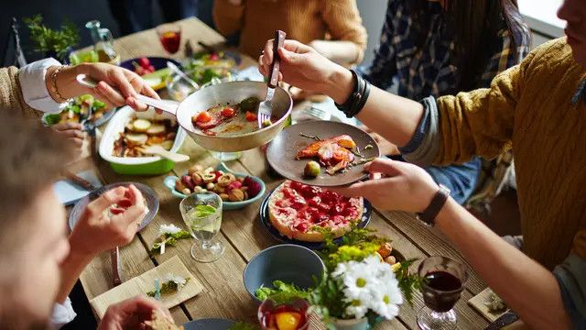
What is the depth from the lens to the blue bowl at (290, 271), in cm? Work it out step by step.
Opposite edges: (243, 280), (322, 260)
Real size across the view ≈ 20.4 cm
Size in pixels = √((322 − 243)² + (280 − 260)²) = 81 px
Focal length ≈ 530 px
Distance = focal length × real size ÷ size in pixels = 530 × 20.4 ÷ 81 = 133.5 cm
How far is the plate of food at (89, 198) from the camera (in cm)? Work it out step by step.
Opposite edges: (73, 205), (159, 207)
Real size across the view ≈ 25.5 cm
Size in pixels = √((159 − 73)² + (207 − 205)²) = 86 px
Distance = focal length × real size ÷ size in pixels = 530 × 25.5 ÷ 86 = 157.2 cm
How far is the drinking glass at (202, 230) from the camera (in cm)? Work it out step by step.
Opposite edges: (200, 192), (202, 262)
Real size across the view ≈ 19.1 cm
Size in pixels = √((202 − 200)² + (262 − 192)²) = 70 px
Distance = focal length × real size ÷ size in pixels = 530 × 19.1 ÷ 70 = 144.6 cm
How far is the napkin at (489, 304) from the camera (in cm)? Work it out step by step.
Opposite edges: (477, 294), (499, 316)
Real size across the view ≈ 7.6 cm
Size in pixels = √((499 − 477)² + (316 − 294)²) = 31 px
Distance = focal length × real size ÷ size in pixels = 530 × 7.6 ÷ 31 = 129.9 cm
